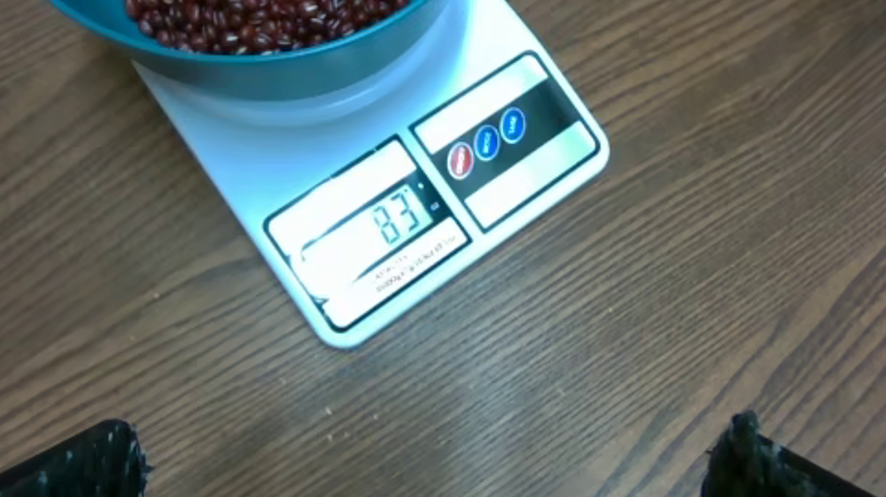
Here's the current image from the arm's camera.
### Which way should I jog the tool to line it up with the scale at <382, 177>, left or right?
left

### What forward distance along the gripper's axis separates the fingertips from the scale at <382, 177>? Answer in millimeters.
166 millimeters

